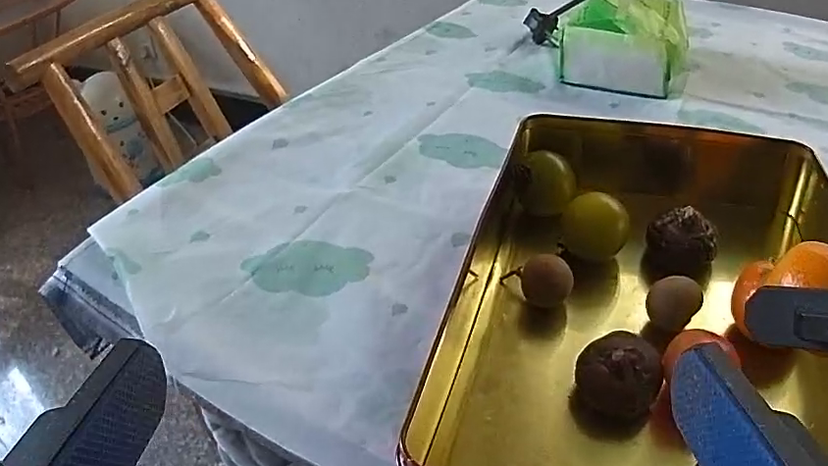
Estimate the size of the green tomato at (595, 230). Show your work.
Real span ≈ 3.4 cm
Edges: (595, 192), (595, 261)
Span in pixels = 261 - 192 = 69 px
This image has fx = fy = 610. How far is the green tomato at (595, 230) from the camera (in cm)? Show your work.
Distance from the camera = focal length × real span / span in pixels = 610 × 3.4 / 69 = 30.1 cm
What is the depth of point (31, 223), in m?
1.493
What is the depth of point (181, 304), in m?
0.279
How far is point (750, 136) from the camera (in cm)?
30.6
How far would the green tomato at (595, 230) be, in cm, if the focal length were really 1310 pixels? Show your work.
Distance from the camera = focal length × real span / span in pixels = 1310 × 3.4 / 69 = 64.6 cm
